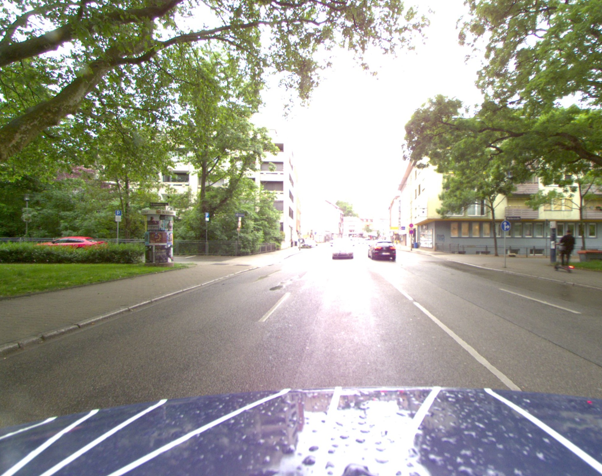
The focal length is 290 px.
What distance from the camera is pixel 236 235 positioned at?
1118 inches

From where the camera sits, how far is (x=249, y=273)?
14.9m

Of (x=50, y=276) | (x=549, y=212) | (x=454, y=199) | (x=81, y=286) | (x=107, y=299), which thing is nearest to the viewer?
(x=107, y=299)

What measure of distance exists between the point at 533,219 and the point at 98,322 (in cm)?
3951

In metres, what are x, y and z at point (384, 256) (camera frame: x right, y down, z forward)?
(5.67, 1.25, 18.84)

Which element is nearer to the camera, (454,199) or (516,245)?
(454,199)

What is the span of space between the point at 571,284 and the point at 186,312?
12.7m

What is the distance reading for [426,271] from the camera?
44.7 ft

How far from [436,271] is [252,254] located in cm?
1698

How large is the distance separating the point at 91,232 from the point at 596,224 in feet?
177

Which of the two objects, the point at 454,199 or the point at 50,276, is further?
the point at 454,199

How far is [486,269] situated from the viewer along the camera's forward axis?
15.2m

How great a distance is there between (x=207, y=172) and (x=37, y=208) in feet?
47.6

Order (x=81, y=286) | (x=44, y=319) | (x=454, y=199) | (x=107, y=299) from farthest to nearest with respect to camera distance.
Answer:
(x=454, y=199) → (x=81, y=286) → (x=107, y=299) → (x=44, y=319)

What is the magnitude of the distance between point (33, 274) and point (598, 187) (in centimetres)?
3923

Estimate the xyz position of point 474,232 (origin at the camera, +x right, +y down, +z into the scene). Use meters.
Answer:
(20.83, -0.63, 32.40)

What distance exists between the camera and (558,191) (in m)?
26.6

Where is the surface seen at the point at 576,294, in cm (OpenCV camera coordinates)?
(861, 175, 800)

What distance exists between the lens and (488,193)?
817 inches

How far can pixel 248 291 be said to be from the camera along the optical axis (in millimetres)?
9836

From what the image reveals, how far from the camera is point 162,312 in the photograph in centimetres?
760

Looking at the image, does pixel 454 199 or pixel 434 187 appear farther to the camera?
pixel 434 187

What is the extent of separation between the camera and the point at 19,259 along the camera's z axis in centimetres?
1827
